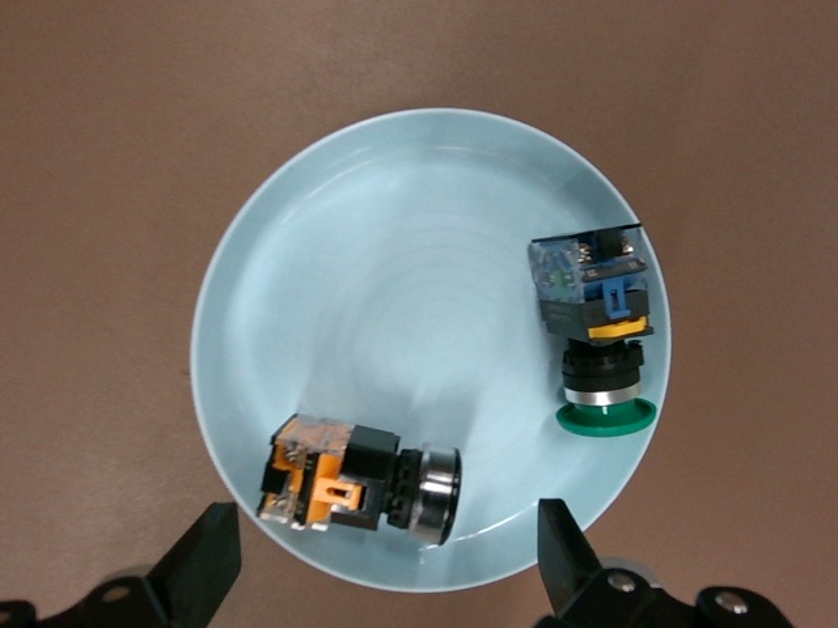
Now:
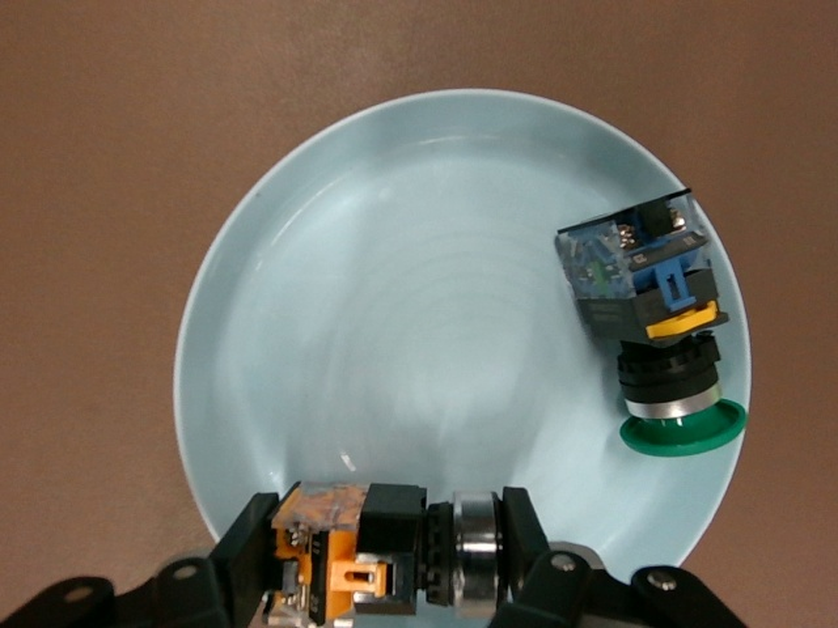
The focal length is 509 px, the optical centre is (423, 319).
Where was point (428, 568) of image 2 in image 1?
[394, 496]
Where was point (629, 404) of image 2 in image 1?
[566, 391]
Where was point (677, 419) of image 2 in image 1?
[603, 407]
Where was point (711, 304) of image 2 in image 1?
[642, 318]
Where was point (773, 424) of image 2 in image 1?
[681, 425]
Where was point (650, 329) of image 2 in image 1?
[591, 330]
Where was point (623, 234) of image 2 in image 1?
[582, 251]
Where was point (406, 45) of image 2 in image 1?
[428, 62]
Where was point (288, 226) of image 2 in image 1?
[307, 201]
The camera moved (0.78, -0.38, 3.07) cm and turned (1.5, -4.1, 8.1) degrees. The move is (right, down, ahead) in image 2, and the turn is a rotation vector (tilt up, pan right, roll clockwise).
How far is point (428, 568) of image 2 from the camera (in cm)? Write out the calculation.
In image 1: (394, 496)
Lens distortion: small
Corrected for the turn = (394, 496) rotated by (-1.5, 4.1, -8.1) degrees = (457, 511)
Shift in y = 511 - 568 = -57 px
Pixels from centre = 511 - 319 = 192 px
Depth = (focal length * move down - pixels from centre * move ahead) / shift = (509 * (-0.38) - 192 * 3.07) / (-57) = (-193.42 - 589.44) / (-57) = -782.86 / (-57) = 13.7 cm
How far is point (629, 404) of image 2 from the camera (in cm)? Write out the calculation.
In image 1: (566, 391)
Lens distortion: small
Corrected for the turn = (566, 391) rotated by (-1.5, 4.1, -8.1) degrees = (617, 382)
Shift in y = 382 - 404 = -22 px
Pixels from centre = 382 - 319 = 63 px
Depth = (focal length * move down - pixels from centre * move ahead) / shift = (509 * (-0.38) - 63 * 3.07) / (-22) = (-193.42 - 193.41) / (-22) = -386.83 / (-22) = 17.6 cm
